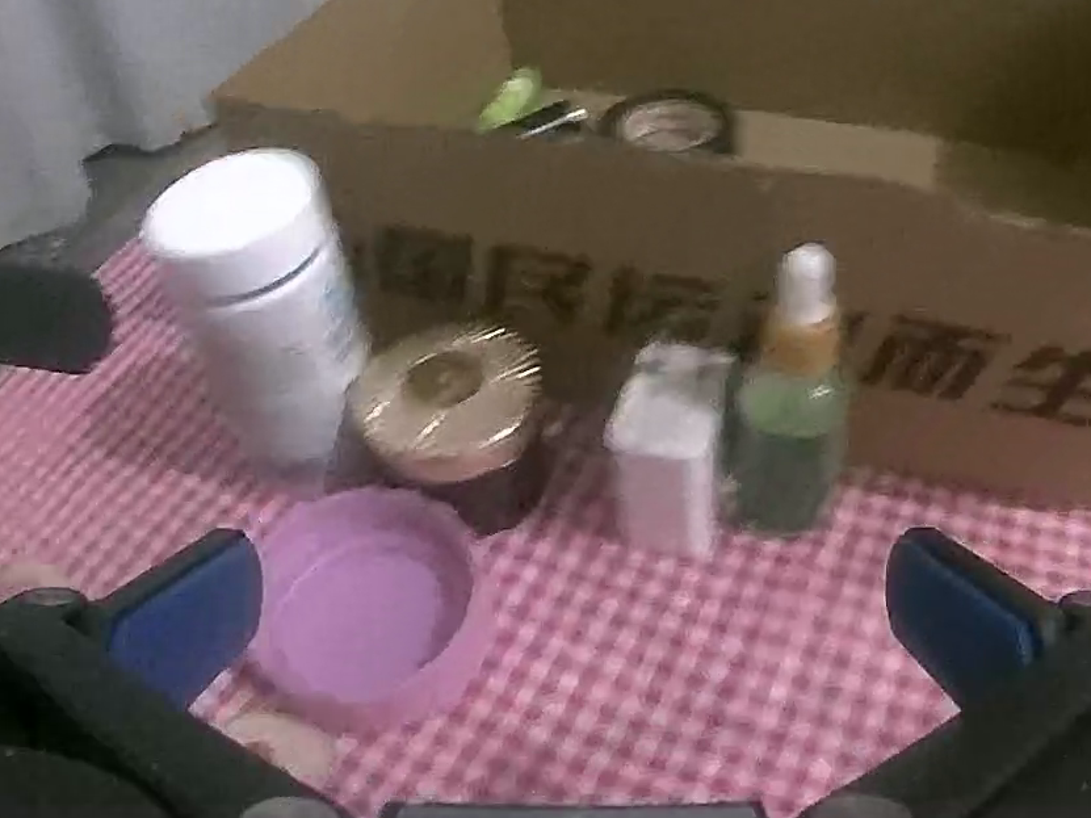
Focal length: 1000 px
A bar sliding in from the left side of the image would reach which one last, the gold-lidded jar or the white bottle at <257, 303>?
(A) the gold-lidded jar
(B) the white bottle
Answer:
A
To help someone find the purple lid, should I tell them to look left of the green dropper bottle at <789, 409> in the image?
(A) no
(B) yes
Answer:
B
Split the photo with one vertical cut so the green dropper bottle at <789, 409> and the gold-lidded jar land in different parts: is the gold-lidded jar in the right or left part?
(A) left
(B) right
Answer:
A
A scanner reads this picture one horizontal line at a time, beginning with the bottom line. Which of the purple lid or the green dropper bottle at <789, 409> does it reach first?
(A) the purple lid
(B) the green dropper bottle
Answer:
A
